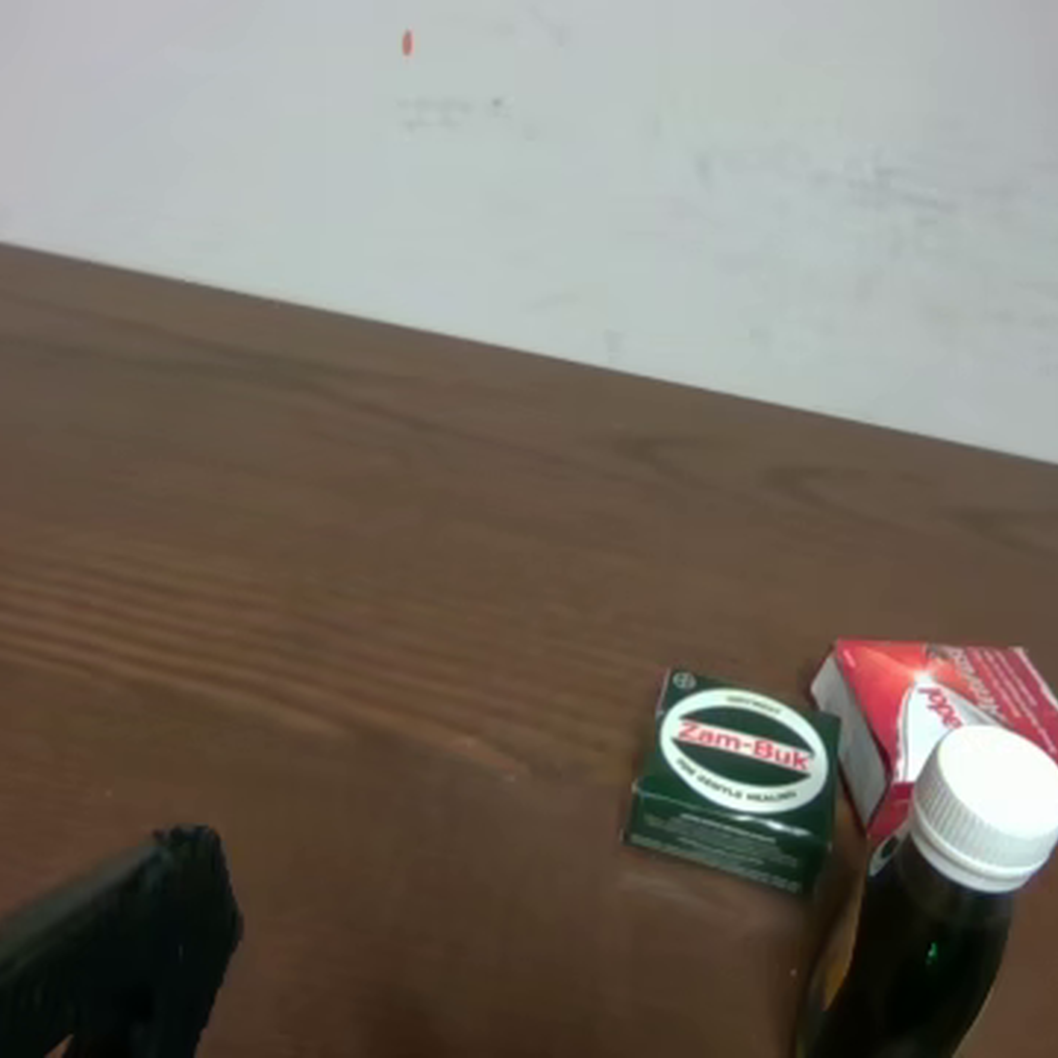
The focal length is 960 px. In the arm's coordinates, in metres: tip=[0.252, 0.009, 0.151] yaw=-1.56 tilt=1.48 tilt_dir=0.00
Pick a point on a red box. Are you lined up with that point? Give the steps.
Red box: at (900, 689)
Going straight down, the gripper lands: below the picture
Offset right in the picture ≈ 0.110 m
Offset up in the picture ≈ 0.194 m
Picture right, in the arm's axes = (cos(yaw), sin(yaw)) = (cos(-1.56), sin(-1.56)) = (0.011, -1.000)
Picture up, in the arm's axes = (-sin(yaw), cos(yaw)) = (1.000, 0.011)
Move = offset right × picture right + offset up × picture up = 0.110 × (0.011, -1.000) + 0.194 × (1.000, 0.011) = (0.195, -0.108) m
Goal = tip + move = (0.252, 0.009) + (0.195, -0.108) = (0.447, -0.099) m
Distance to move = √(0.195² + (-0.108)²) = 0.223 m
Lined up (within 0.02 m)? 0.223 ≥ 0.02, so no
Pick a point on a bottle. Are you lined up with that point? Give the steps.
Bottle: at (900, 983)
Going straight down, the gripper lands: below the picture
Offset right in the picture ≈ 0.074 m
Offset up in the picture ≈ 0.061 m
Picture right, in the arm's axes = (cos(yaw), sin(yaw)) = (cos(-1.56), sin(-1.56)) = (0.011, -1.000)
Picture up, in the arm's axes = (-sin(yaw), cos(yaw)) = (1.000, 0.011)
Move = offset right × picture right + offset up × picture up = 0.074 × (0.011, -1.000) + 0.061 × (1.000, 0.011) = (0.062, -0.073) m
Goal = tip + move = (0.252, 0.009) + (0.062, -0.073) = (0.314, -0.064) m
Distance to move = √(0.062² + (-0.073)²) = 0.096 m
Lined up (within 0.02 m)? 0.096 ≥ 0.02, so no
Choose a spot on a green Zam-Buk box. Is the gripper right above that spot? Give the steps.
Green Zam-Buk box: at (736, 780)
Going straight down, the gripper lands: below the picture
Offset right in the picture ≈ 0.052 m
Offset up in the picture ≈ 0.149 m
Picture right, in the arm's axes = (cos(yaw), sin(yaw)) = (cos(-1.56), sin(-1.56)) = (0.011, -1.000)
Picture up, in the arm's axes = (-sin(yaw), cos(yaw)) = (1.000, 0.011)
Move = offset right × picture right + offset up × picture up = 0.052 × (0.011, -1.000) + 0.149 × (1.000, 0.011) = (0.150, -0.050) m
Goal = tip + move = (0.252, 0.009) + (0.150, -0.050) = (0.402, -0.041) m
Distance to move = √(0.150² + (-0.050)²) = 0.158 m
Lined up (within 0.02 m)? 0.158 ≥ 0.02, so no
